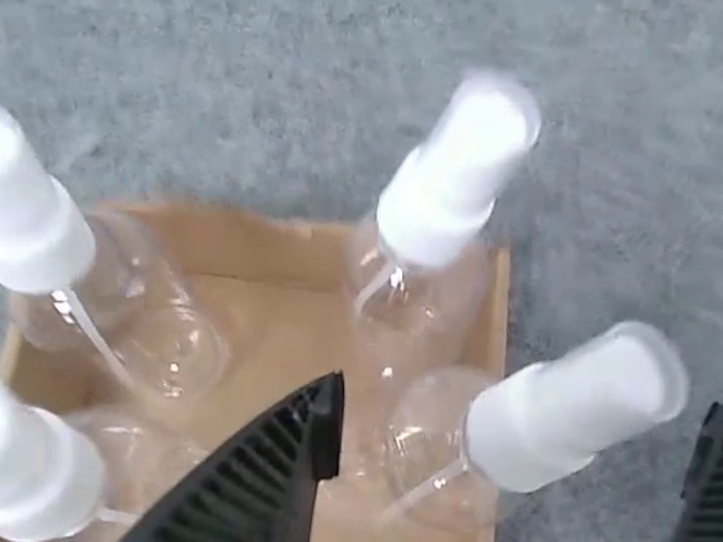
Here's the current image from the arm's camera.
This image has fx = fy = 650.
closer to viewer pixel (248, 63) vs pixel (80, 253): Pixel (80, 253).
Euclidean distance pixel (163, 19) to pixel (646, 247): 0.277 metres.
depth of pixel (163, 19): 0.366 metres.
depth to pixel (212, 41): 0.359 metres.
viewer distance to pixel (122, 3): 0.371 metres.
